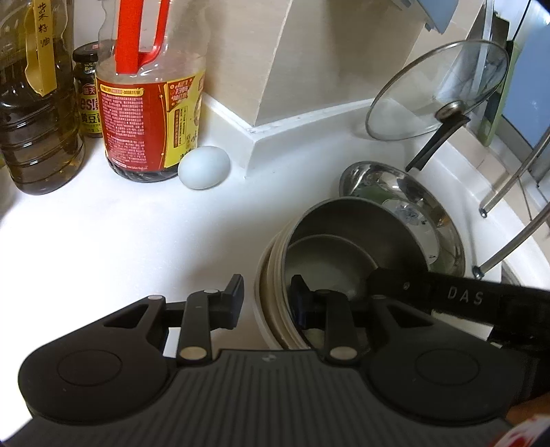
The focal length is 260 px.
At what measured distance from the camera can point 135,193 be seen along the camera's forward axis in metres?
0.245

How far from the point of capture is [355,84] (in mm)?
366

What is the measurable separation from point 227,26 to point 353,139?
0.308 metres

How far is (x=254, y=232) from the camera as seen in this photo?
0.256m

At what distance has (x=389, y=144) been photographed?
19.07 inches

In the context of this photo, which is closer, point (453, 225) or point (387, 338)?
point (387, 338)

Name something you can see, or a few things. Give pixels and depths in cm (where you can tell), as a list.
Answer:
- pale egg (205, 167): 24.9 cm
- basin (443, 220): 31.9 cm
- glass pot lid (437, 89)
- jar (88, 93): 22.3 cm

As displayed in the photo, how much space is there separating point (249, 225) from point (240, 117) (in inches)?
4.85

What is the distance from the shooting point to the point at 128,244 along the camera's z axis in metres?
0.209

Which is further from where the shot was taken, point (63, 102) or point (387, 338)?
point (63, 102)

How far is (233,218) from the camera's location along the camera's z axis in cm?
25.9

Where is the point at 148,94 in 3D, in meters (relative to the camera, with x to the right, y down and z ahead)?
(-0.097, -0.100, 0.174)

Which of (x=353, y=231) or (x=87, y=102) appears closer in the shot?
(x=353, y=231)

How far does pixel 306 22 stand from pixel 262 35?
0.046 meters

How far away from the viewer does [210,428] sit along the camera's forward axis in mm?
35

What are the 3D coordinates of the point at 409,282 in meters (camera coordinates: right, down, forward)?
(0.090, 0.042, 0.141)

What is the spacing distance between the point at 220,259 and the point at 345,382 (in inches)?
7.48

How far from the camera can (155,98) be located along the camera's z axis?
180 millimetres
